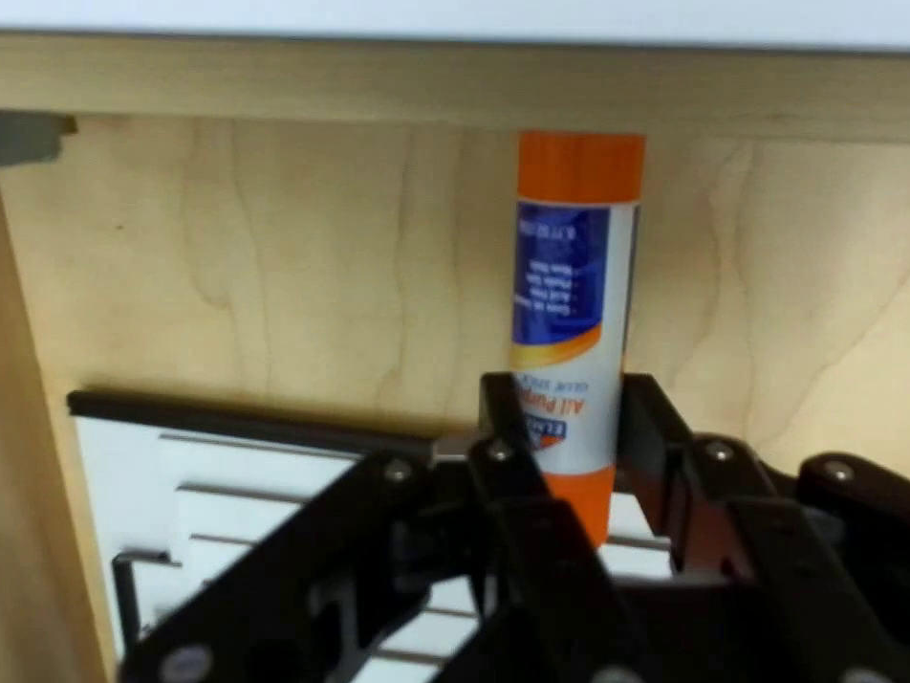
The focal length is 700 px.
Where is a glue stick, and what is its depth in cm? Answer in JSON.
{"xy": [567, 284], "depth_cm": 14.7}
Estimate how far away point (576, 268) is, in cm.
14.6
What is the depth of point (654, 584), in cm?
9.7
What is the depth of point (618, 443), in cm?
16.7
